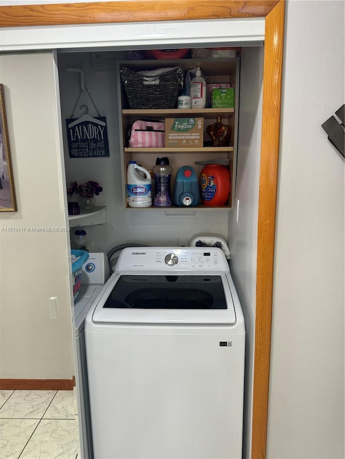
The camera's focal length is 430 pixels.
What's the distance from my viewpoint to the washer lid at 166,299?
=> 2.12 metres
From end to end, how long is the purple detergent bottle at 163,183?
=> 0.29 metres
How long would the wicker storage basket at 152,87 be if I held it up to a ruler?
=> 0.31 metres
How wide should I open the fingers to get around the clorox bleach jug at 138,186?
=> 0.14 metres
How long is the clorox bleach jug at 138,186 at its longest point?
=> 0.26 metres
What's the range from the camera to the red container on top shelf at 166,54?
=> 2.26 metres
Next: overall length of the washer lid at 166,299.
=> 0.66 metres
